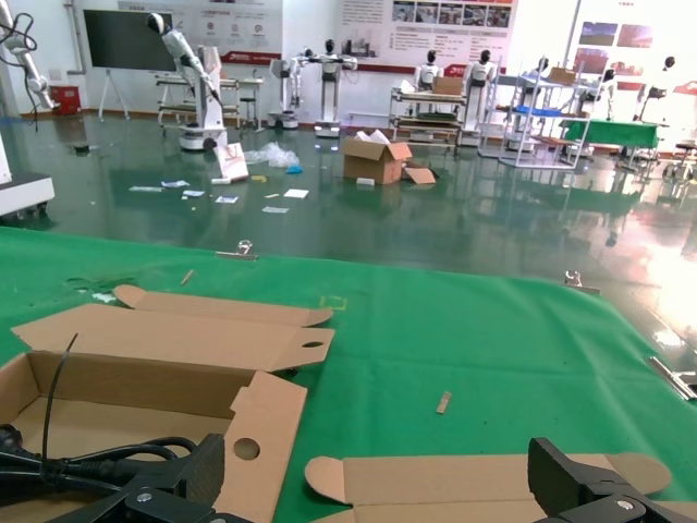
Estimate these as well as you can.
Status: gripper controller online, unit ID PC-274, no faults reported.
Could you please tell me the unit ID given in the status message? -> The unit ID is PC-274.
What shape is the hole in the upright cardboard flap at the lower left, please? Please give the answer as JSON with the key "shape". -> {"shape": "round"}
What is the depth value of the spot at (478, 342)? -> 0.56 m
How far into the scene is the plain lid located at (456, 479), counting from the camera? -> 0.36 m
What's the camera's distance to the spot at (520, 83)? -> 4.88 m
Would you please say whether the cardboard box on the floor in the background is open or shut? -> It is open.
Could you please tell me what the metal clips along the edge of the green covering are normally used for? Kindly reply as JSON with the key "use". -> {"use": "holding sheets or fabric firmly in place"}
